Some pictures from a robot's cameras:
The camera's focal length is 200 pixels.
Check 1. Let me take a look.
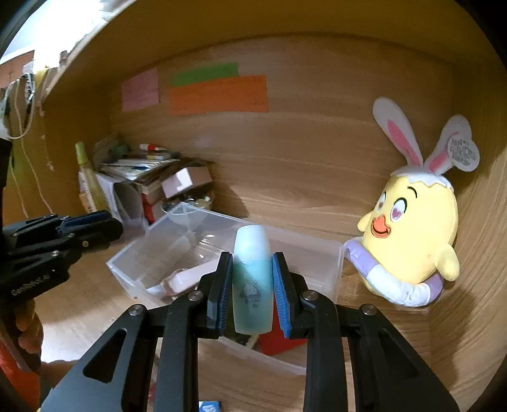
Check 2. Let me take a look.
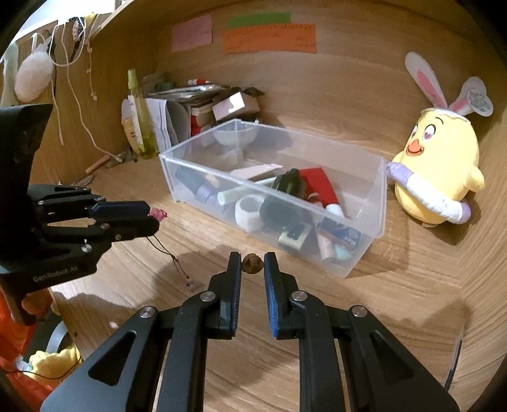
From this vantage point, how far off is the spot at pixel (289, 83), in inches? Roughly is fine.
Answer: 13 in
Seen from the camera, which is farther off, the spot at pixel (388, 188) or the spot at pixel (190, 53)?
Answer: the spot at pixel (190, 53)
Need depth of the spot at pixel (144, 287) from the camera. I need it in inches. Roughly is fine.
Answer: 7 in
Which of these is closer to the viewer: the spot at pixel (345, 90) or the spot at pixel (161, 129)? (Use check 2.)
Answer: the spot at pixel (345, 90)
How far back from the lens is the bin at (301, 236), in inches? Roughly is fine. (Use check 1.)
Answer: 10 in
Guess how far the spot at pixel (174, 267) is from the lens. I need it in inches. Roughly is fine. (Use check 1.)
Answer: 12 in
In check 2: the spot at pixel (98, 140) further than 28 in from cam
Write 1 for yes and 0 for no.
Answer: 0
